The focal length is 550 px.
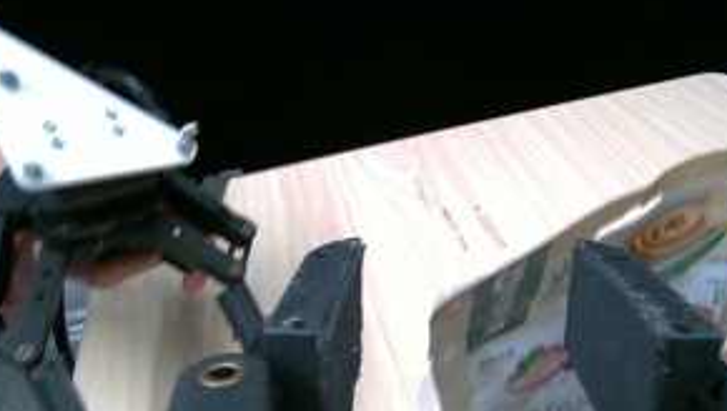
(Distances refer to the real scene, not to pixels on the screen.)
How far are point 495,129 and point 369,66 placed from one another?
1.823 feet

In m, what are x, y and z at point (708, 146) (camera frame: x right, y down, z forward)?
(0.295, -0.051, 0.444)

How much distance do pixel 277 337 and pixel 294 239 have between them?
13.61 inches

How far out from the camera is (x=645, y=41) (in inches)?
42.77

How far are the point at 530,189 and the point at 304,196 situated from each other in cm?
18.2

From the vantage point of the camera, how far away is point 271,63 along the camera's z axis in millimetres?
990

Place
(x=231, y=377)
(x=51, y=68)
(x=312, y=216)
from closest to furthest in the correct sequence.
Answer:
(x=231, y=377) < (x=51, y=68) < (x=312, y=216)

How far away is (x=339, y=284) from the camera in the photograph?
0.275 feet

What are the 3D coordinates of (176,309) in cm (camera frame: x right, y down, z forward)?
(-12.4, 7.0, 37.2)

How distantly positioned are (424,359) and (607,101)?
1.147 ft

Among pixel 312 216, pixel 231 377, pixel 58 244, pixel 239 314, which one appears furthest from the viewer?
pixel 312 216

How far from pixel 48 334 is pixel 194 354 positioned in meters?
0.117

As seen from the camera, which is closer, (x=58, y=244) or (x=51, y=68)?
(x=51, y=68)

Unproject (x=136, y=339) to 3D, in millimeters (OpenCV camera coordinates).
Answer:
(-145, 87, 358)

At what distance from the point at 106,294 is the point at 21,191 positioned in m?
0.166

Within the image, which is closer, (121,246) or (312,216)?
(121,246)

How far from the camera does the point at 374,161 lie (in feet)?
1.583

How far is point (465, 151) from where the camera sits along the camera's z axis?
1.568 ft

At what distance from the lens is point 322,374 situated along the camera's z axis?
7.0 cm

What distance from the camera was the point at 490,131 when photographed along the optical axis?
50.1cm

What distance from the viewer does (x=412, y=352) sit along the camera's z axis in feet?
1.041

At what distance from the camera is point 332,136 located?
108.7cm

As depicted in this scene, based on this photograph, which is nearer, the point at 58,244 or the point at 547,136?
the point at 58,244
